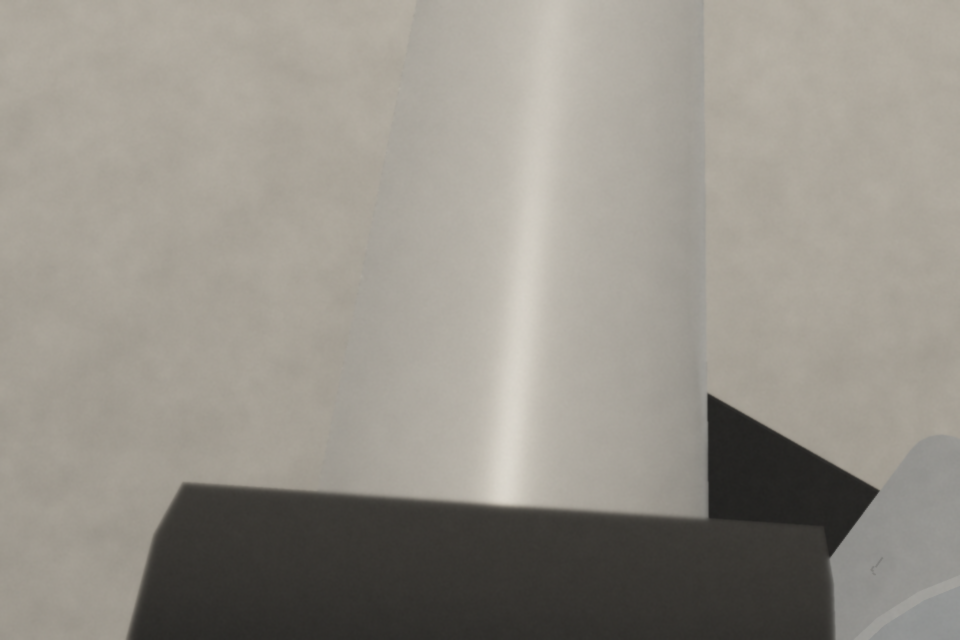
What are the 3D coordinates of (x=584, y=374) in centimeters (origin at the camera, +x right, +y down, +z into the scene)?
(1.4, 0.7, 29.0)

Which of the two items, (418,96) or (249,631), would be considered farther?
(418,96)

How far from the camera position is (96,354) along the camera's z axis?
1.734m

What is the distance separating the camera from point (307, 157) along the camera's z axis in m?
1.790

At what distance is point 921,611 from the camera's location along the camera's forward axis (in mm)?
659

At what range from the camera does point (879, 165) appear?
1.769 meters

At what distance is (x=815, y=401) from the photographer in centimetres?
169.8

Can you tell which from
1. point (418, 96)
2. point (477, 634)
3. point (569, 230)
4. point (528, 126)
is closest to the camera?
point (477, 634)

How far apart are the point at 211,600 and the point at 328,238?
152.6cm

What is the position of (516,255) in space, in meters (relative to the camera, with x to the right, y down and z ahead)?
(0.005, -0.009, 0.309)

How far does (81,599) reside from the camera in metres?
1.661

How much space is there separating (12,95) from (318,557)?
5.351ft

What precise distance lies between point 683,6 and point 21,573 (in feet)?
4.465

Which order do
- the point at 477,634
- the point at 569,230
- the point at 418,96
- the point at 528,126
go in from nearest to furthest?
the point at 477,634 < the point at 569,230 < the point at 528,126 < the point at 418,96

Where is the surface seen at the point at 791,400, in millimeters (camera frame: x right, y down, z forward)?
(243, 63, 1699)

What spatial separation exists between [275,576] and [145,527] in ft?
4.789

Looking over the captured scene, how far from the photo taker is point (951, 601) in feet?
2.175

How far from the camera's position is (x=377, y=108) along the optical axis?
1804 mm

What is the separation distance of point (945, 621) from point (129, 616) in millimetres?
1060

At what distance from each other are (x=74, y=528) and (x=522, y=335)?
56.41 inches

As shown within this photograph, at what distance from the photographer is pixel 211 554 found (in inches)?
9.75

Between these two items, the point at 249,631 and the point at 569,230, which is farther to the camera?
the point at 569,230

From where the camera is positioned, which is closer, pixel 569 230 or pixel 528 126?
pixel 569 230
